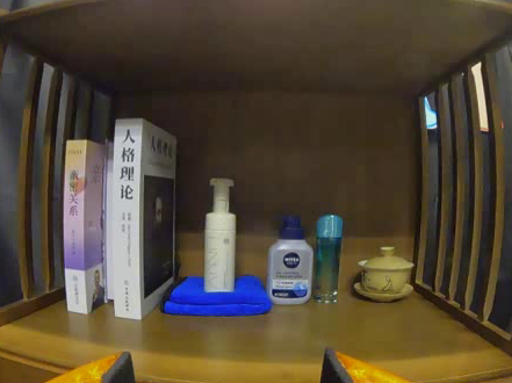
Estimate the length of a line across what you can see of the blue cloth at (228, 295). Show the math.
Actual size ≈ 12.8 cm
Edge pixels: (167, 297), (267, 295)
Apparent size = √((267 - 167)² + (297 - 295)²) = 100 px
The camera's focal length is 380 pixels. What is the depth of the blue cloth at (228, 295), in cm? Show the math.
Depth = focal length · actual size / apparent size = 380 · 12.8 / 100 = 48.6 cm
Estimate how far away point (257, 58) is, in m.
0.462
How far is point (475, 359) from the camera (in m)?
0.289
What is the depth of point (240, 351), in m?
0.355
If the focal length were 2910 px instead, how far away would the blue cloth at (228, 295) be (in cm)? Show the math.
Depth = focal length · actual size / apparent size = 2910 · 12.8 / 100 = 372.5 cm
